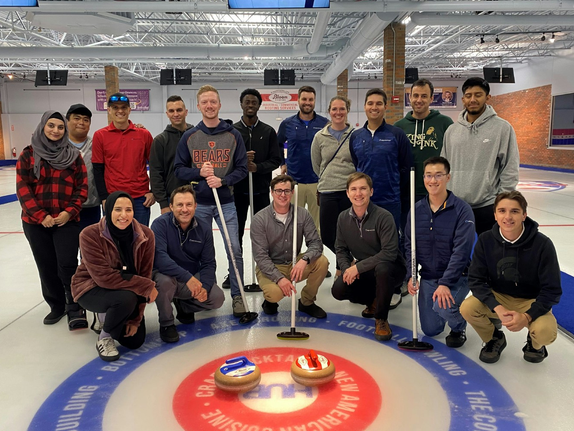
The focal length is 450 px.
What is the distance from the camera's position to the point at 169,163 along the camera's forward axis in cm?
391

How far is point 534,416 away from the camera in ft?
7.41

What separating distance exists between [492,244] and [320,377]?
4.47 ft

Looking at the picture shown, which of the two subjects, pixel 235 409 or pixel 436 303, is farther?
pixel 436 303

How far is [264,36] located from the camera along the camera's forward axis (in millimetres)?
15338

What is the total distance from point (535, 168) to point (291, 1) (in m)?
18.1

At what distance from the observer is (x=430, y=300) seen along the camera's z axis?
10.4 feet

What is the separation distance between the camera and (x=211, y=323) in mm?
3550

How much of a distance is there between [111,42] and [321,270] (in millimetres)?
16115

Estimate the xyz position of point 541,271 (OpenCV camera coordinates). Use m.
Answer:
(1.53, 0.33, 2.67)

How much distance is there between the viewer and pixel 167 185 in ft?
12.9

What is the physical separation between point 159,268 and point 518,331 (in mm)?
2509

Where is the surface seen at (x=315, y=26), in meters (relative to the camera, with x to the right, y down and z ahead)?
(0.76, -5.01, 11.78)

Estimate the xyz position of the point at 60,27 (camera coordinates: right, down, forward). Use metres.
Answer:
(-5.49, -4.53, 10.79)

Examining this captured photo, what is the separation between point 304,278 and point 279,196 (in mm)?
692

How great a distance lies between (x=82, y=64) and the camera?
20.7 m

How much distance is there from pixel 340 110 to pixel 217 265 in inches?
92.8

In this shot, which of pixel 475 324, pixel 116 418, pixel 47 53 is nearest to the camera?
pixel 116 418

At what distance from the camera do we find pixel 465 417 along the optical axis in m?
2.26

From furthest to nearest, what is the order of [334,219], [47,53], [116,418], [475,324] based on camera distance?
[47,53] > [334,219] > [475,324] > [116,418]

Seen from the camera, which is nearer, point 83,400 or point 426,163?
point 83,400

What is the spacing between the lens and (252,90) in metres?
4.41

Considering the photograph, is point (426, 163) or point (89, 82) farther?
point (89, 82)
